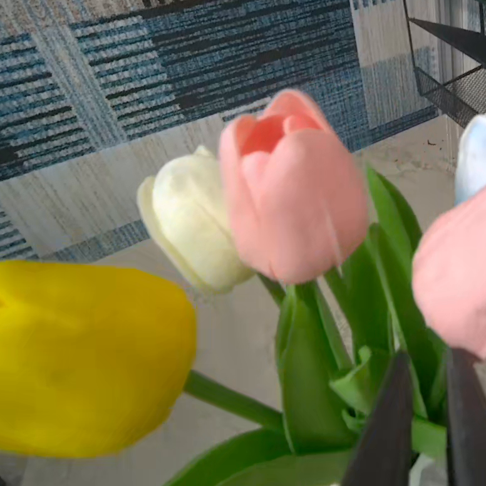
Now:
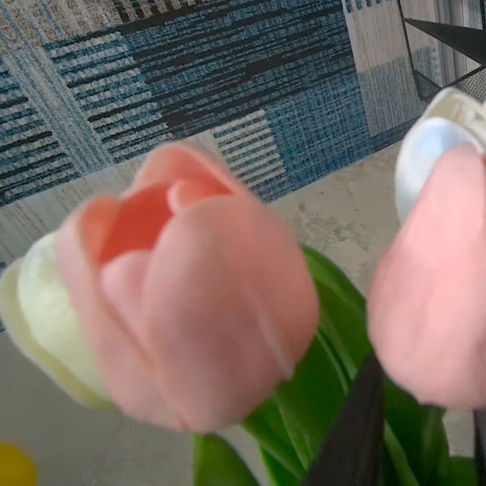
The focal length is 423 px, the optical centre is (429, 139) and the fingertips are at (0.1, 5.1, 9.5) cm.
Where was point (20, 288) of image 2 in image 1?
[154, 198]
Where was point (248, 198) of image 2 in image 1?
[329, 136]
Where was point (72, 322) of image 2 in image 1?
[195, 219]
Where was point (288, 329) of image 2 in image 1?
[341, 231]
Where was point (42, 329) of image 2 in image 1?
[170, 225]
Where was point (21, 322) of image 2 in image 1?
[154, 221]
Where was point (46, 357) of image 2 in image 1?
[168, 246]
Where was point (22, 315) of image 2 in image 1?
[155, 217]
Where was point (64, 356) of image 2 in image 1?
[182, 244]
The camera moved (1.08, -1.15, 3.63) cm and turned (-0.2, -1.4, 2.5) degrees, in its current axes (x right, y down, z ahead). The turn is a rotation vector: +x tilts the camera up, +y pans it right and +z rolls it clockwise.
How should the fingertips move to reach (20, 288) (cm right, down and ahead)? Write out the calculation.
Match in image 1: (154, 198)
Lens distortion: small
Corrected for the turn = (154, 198) rotated by (0.2, 1.4, -2.5) degrees = (171, 207)
Disparity in x = 171 - 20 = 151 px
Pixels from centre = 171 - 429 = -258 px
Depth = (focal length * move right - pixels from centre * move ahead) / disparity = (423 * 1.08 - (-258) * 3.63) / 151 = (456.84 - (-936.54)) / 151 = 1393.38 / 151 = 9.2 cm
Right of the camera ≈ -8.9 cm
Down from the camera ≈ 3.0 cm
Offset = (right, down, depth) - fingertips = (-8.9, 3.0, 9.2) - (0.1, 5.1, 9.5) = (-9.0, -2.1, -0.3) cm
Between the fingers? no
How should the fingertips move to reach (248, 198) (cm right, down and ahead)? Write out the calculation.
Match in image 1: (329, 136)
Lens distortion: small
Corrected for the turn = (329, 136) rotated by (0.2, 1.4, -2.5) degrees = (340, 139)
Disparity in x = 340 - 248 = 92 px
Pixels from centre = 340 - 429 = -89 px
Depth = (focal length * move right - pixels from centre * move ahead) / disparity = (423 * 1.08 - (-89) * 3.63) / 92 = (456.84 - (-323.07)) / 92 = 779.91 / 92 = 8.5 cm
Right of the camera = (x - centre x) * depth / focal length = (248 - 429) * 8.5 / 423 = -3.6 cm
Down from the camera = (y - centre y) * depth / focal length = (198 - 139) * 8.5 / 423 = 1.2 cm
Offset = (right, down, depth) - fingertips = (-3.6, 1.2, 8.5) - (0.1, 5.1, 9.5) = (-3.7, -3.9, -1.0) cm
Between the fingers? no
